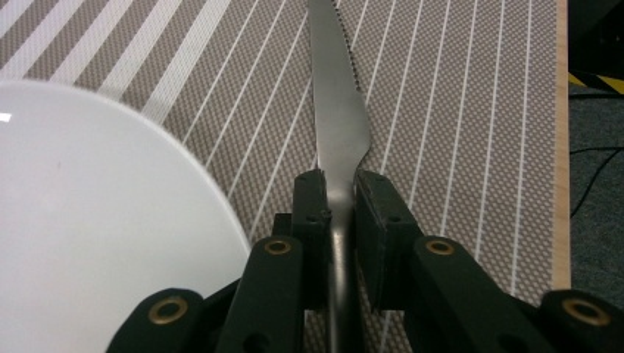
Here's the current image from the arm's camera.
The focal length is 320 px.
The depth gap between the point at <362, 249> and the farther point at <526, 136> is four centimetres.
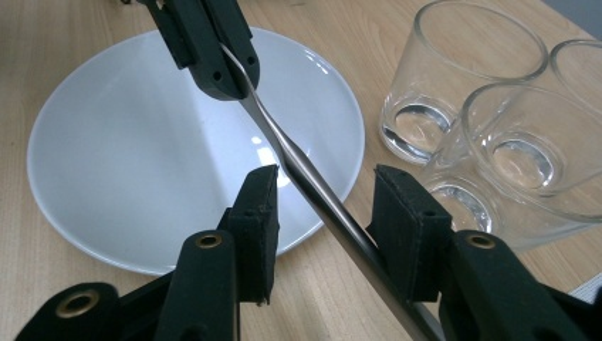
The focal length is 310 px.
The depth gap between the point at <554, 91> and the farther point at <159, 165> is four centimetres.
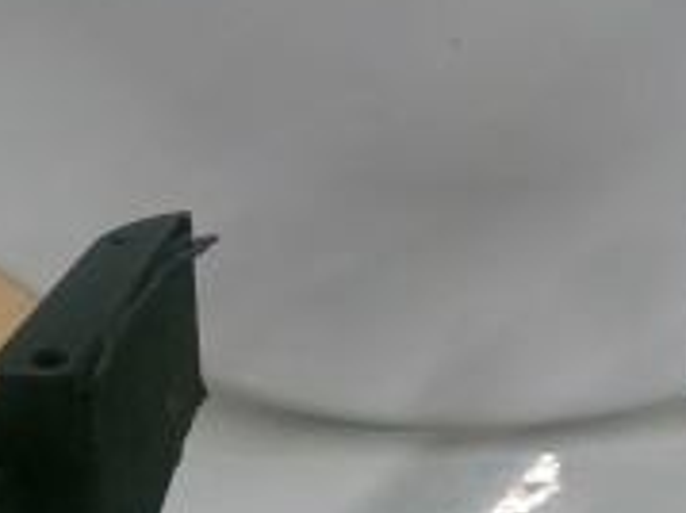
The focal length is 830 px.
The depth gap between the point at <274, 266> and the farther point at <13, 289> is eight centimetres.
